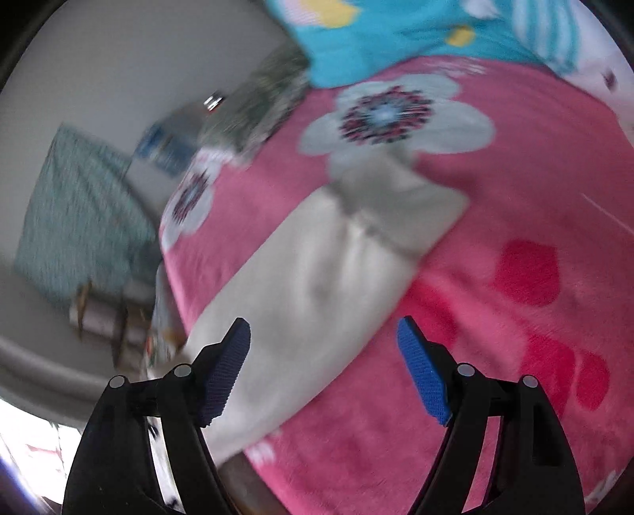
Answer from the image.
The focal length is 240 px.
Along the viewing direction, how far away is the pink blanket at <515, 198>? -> The distance from the camera to the pink blanket at <515, 198> is 13.3 cm.
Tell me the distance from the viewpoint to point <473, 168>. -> From the viewpoint of this photo, point <473, 168> is 16.1 cm away.
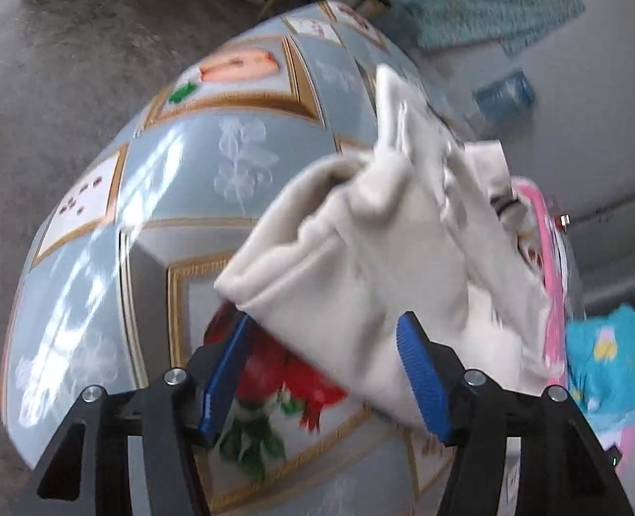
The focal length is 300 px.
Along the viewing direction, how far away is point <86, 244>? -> The distance from the camera to point <86, 244> is 10.7 cm.
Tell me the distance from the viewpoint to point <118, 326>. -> From the viewpoint of this photo, point <118, 326> is 9.6 cm away.
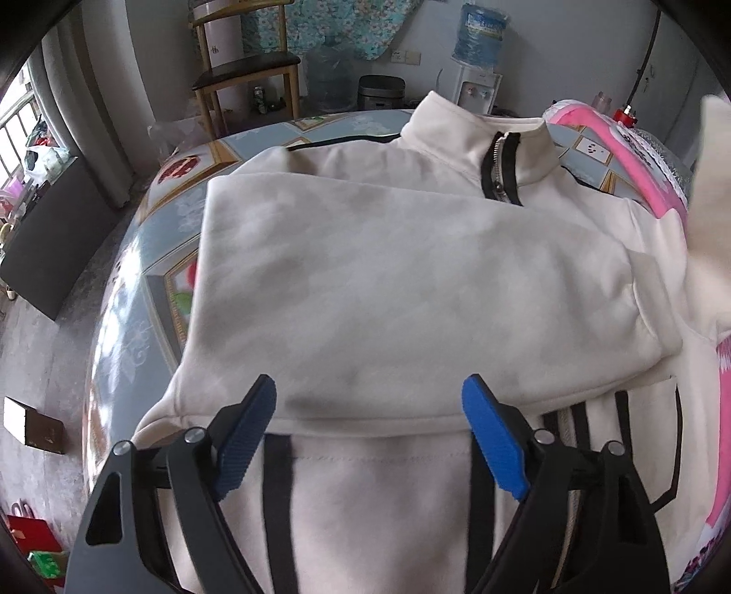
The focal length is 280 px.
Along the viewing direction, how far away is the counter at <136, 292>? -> The distance from the camera to the counter at <136, 292> is 16.5 cm.
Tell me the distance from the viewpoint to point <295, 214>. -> From the viewpoint of this photo, point <295, 214> is 18.3 cm away.
